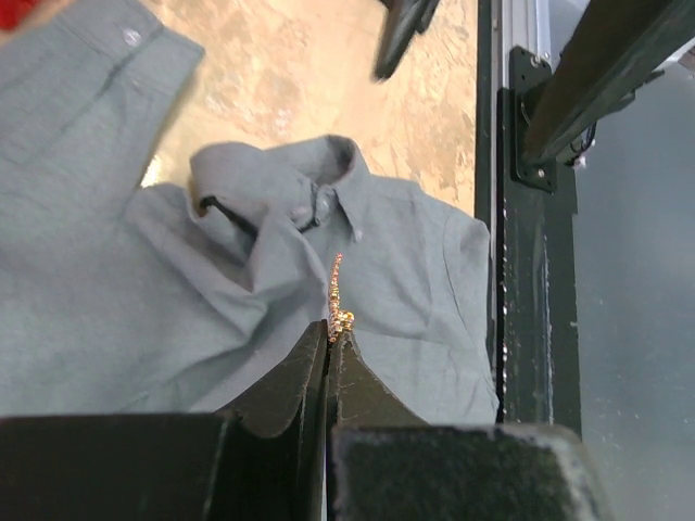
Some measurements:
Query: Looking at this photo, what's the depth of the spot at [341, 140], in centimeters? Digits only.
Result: 39
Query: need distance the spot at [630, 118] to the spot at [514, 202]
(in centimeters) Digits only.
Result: 34
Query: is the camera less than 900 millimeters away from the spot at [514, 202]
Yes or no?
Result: Yes
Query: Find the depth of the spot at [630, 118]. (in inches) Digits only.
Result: 26
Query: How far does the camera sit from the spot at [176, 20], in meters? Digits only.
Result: 0.36
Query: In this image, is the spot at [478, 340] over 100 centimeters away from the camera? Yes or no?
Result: No
